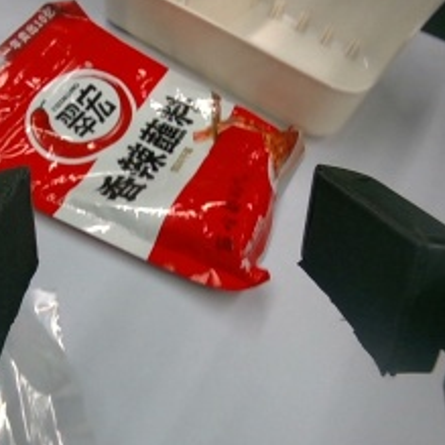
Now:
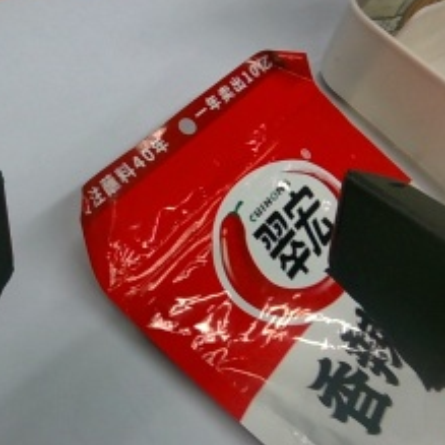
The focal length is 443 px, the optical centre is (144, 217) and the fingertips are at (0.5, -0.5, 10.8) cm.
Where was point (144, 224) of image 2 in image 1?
out of view
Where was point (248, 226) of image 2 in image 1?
[51, 113]
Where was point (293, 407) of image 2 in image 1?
[86, 201]
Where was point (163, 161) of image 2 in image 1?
out of view
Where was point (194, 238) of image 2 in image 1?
[14, 127]
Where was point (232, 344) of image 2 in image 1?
[47, 179]
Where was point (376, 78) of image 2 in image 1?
[134, 9]
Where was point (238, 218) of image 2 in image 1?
[43, 110]
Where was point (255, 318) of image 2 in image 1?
[60, 163]
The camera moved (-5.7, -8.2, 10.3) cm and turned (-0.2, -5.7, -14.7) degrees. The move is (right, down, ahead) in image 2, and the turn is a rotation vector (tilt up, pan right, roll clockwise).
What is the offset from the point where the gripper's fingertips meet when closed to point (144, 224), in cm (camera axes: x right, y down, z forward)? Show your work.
In image 1: out of view, so can't triangulate
Estimated depth ≈ 17.4 cm
Right of the camera = (x − centre x) × depth / focal length = (144 − 144) × 17.4 / 443 = 0.0 cm
Down from the camera = (y − centre y) × depth / focal length = (224 − 217) × 17.4 / 443 = 0.3 cm
Offset = (right, down, depth) − fingertips = (0.0, 0.3, 17.4) − (0.5, -0.5, 10.8) = (-0.5, 0.8, 6.6) cm
Between the fingers? no
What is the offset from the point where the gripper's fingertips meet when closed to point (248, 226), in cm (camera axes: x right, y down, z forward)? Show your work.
In image 1: (51, 113)
Lens distortion: small
Without the rotation = (51, 113) rotated by (0.2, 5.7, 14.7) degrees = (125, 98)
Disparity in y = 98 − 226 = -128 px
Pixels from centre = 98 − 217 = -119 px
Depth = (focal length × move down − pixels from centre × move ahead) / disparity = (443 × (-8.2) − (-119) × 10.3) / (-128) = (-3632.6 − (-1225.7)) / (-128) = -2406.9 / (-128) = 18.8 cm
Right of the camera = (x − centre x) × depth / focal length = (248 − 144) × 18.8 / 443 = 4.4 cm
Down from the camera = (y − centre y) × depth / focal length = (226 − 217) × 18.8 / 443 = 0.4 cm
Offset = (right, down, depth) − fingertips = (4.4, 0.4, 18.8) − (0.5, -0.5, 10.8) = (3.9, 0.9, 8.0) cm
Between the fingers? no
